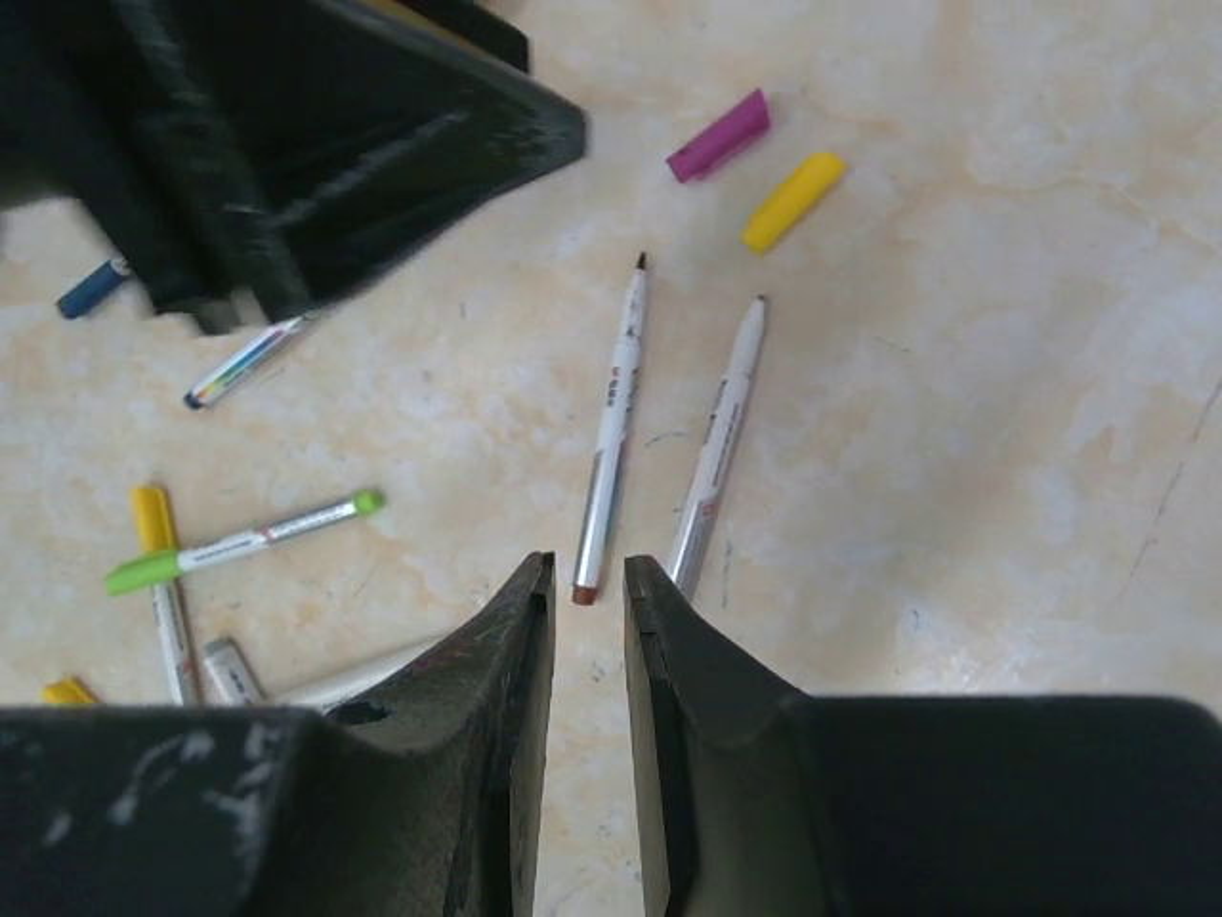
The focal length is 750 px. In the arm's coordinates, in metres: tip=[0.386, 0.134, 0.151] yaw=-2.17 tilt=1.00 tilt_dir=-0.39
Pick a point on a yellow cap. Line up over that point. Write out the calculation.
Yellow cap: at (821, 170)
Where the gripper would land: (706, 551)
Gap right in the image ~ 0.043 m
Gap up in the image ~ 0.134 m
Image right, in the arm's axes = (cos(yaw), sin(yaw)) = (cos(-2.17), sin(-2.17)) = (-0.564, -0.826)
Image up, in the arm's axes = (-sin(yaw), cos(yaw)) = (0.826, -0.564)
Move = gap right * image right + gap up * image up = 0.043 * (-0.564, -0.826) + 0.134 * (0.826, -0.564) = (0.086, -0.111) m
Goal = tip + move = (0.386, 0.134) + (0.086, -0.111) = (0.472, 0.023) m
Distance to move = sqrt(0.086**2 + (-0.111)**2) = 0.140 m
Lined up to begin with (within 0.02 m)? 0.140 >= 0.02, so no
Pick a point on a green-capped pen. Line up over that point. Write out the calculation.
Green-capped pen: at (155, 568)
Where the gripper would land: (706, 551)
Gap right in the image ~ -0.250 m
Gap up in the image ~ -0.012 m
Image right, in the arm's axes = (cos(yaw), sin(yaw)) = (cos(-2.17), sin(-2.17)) = (-0.564, -0.826)
Image up, in the arm's axes = (-sin(yaw), cos(yaw)) = (0.826, -0.564)
Move = gap right * image right + gap up * image up = -0.250 * (-0.564, -0.826) + (-0.012) * (0.826, -0.564) = (0.131, 0.213) m
Goal = tip + move = (0.386, 0.134) + (0.131, 0.213) = (0.517, 0.347) m
Distance to move = sqrt(0.131**2 + 0.213**2) = 0.250 m
Lined up to begin with (within 0.02 m)? 0.250 >= 0.02, so no
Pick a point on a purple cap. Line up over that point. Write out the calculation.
Purple cap: at (745, 123)
Where the gripper would land: (706, 551)
Gap right in the image ~ 0.018 m
Gap up in the image ~ 0.155 m
Image right, in the arm's axes = (cos(yaw), sin(yaw)) = (cos(-2.17), sin(-2.17)) = (-0.564, -0.826)
Image up, in the arm's axes = (-sin(yaw), cos(yaw)) = (0.826, -0.564)
Move = gap right * image right + gap up * image up = 0.018 * (-0.564, -0.826) + 0.155 * (0.826, -0.564) = (0.118, -0.102) m
Goal = tip + move = (0.386, 0.134) + (0.118, -0.102) = (0.504, 0.032) m
Distance to move = sqrt(0.118**2 + (-0.102)**2) = 0.156 m
Lined up to begin with (within 0.02 m)? 0.156 >= 0.02, so no
